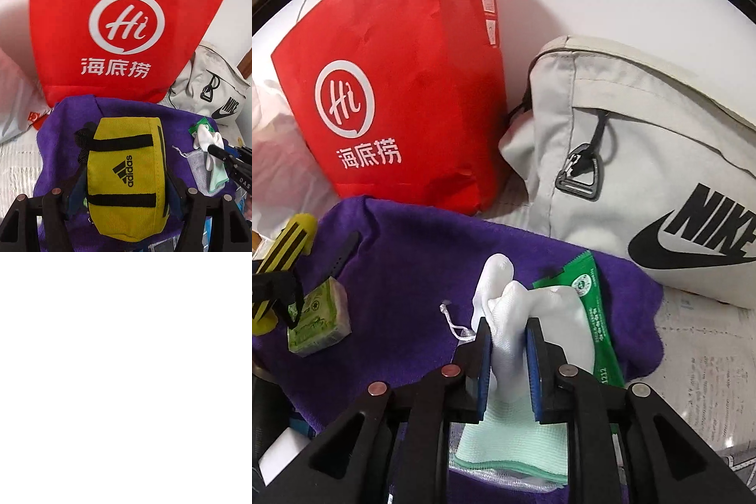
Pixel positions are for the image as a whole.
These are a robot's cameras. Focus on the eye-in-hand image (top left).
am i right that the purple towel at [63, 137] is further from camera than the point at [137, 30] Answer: yes
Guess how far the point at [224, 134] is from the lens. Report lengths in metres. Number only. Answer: 0.324
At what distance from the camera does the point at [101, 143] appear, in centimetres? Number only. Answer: 10.9
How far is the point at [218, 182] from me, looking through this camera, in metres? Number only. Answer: 0.188
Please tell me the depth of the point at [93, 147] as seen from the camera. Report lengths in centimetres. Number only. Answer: 10.9
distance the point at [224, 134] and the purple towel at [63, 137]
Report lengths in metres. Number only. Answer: 0.430
